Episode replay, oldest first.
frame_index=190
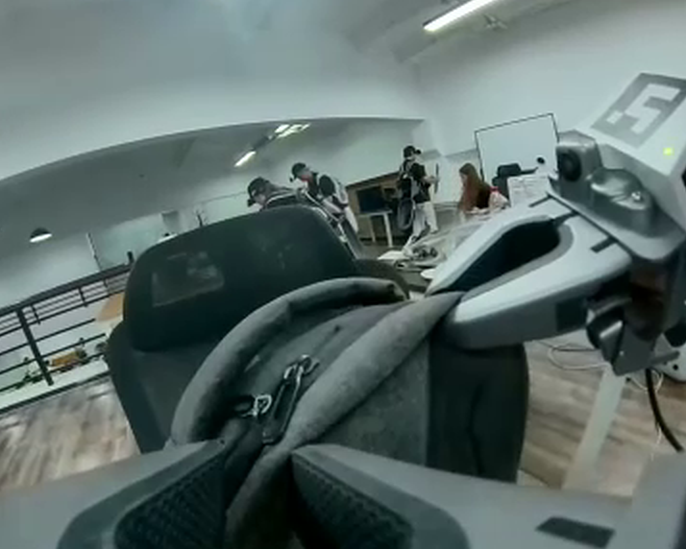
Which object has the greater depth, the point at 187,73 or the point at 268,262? The point at 187,73.
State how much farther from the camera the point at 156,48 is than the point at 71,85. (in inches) 18.4 inches.
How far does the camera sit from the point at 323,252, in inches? 15.8 inches.
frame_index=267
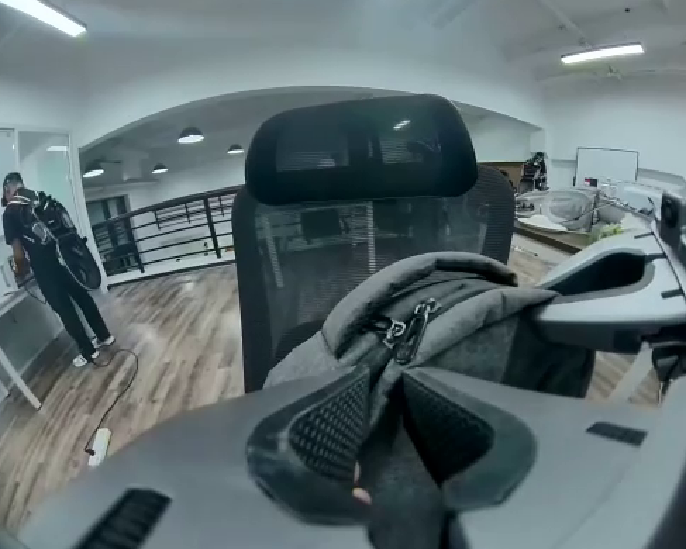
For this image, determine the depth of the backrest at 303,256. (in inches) 15.4 inches.
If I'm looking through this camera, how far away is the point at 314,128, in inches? 11.7 inches.
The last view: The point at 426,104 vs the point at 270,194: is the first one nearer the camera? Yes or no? Yes.
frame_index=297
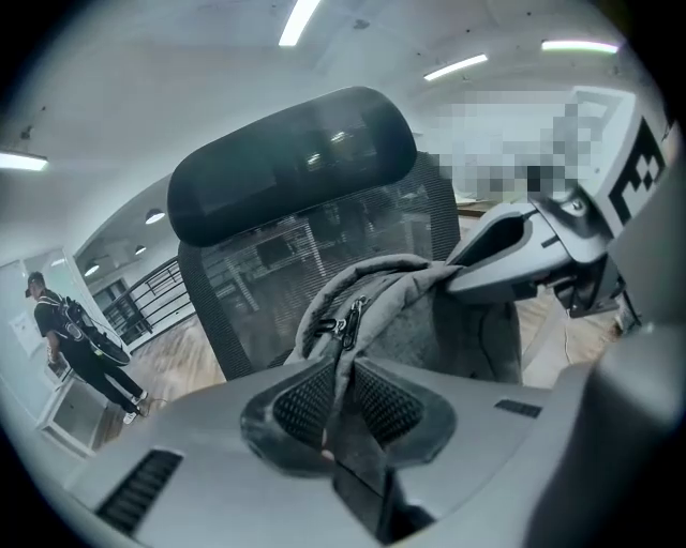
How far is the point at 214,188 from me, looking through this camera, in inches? 6.9 inches.
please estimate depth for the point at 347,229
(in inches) 10.2 inches.
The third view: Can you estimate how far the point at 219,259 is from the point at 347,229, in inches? 9.1 inches.
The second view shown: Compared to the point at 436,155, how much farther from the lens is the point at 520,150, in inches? 122.4 inches.
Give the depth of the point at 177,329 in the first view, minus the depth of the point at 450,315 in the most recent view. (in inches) 9.4 inches.
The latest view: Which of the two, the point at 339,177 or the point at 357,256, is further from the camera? The point at 357,256.
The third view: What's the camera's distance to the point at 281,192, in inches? 8.2 inches.
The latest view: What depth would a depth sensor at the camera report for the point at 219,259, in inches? 9.6 inches.
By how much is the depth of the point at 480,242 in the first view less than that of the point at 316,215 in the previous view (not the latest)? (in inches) 7.7 inches.
